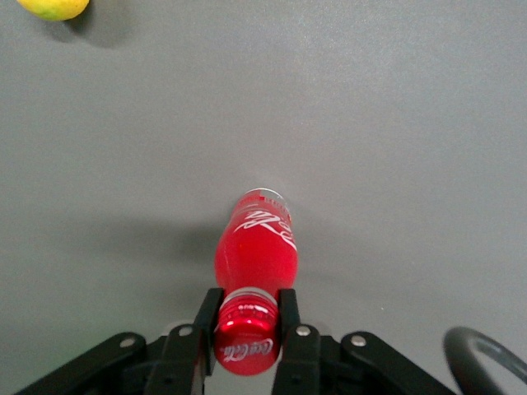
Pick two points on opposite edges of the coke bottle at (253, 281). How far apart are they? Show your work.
Real size ≈ 3.8 cm
Endpoints: (217, 281), (293, 282)
Apparent size = sqrt((293 - 217)^2 + (282 - 281)^2) = 76 px
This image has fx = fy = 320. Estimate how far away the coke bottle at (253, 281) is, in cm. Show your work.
Distance = focal length * real size / apparent size = 320 * 3.8 / 76 = 16.0 cm
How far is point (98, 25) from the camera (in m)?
0.257
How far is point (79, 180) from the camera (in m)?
0.285
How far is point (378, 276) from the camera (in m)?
0.309
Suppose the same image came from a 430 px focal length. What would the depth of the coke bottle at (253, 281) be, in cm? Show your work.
Distance = focal length * real size / apparent size = 430 * 3.8 / 76 = 21.5 cm
